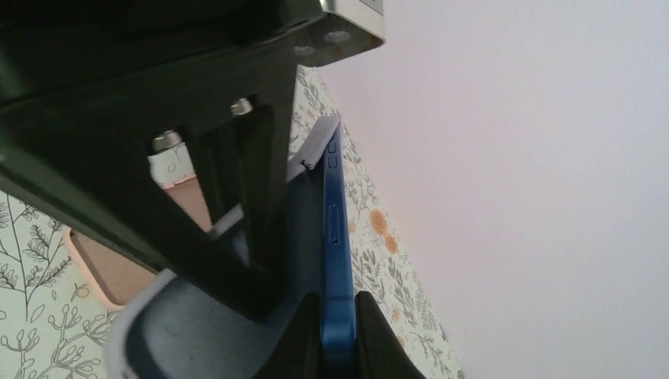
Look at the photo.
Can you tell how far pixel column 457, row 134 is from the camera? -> roughly 45.7 centimeters
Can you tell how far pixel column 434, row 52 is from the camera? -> roughly 44.6 centimeters
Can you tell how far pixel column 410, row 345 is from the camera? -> roughly 47.6 centimeters
